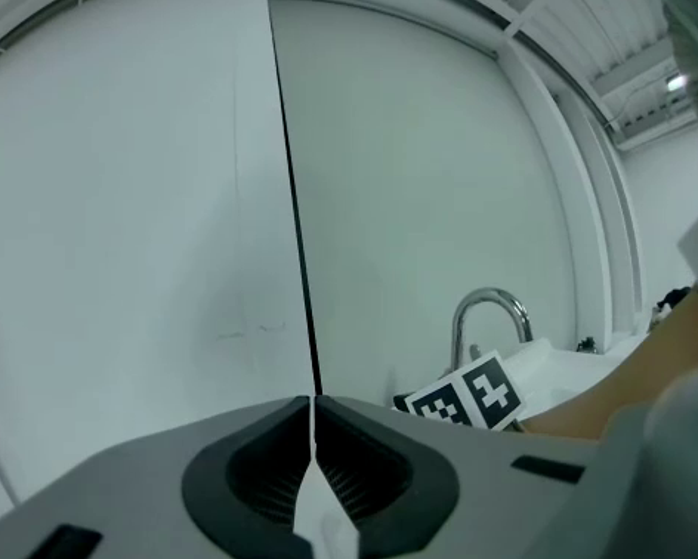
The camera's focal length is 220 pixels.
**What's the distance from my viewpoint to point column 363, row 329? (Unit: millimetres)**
553 mm

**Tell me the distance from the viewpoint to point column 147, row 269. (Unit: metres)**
0.279 m

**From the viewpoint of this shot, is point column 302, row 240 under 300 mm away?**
nope

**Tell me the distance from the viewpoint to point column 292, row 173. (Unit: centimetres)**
53.5 cm

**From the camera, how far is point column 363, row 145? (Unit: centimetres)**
62.4 cm

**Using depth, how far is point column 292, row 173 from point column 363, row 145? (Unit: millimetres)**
245 mm

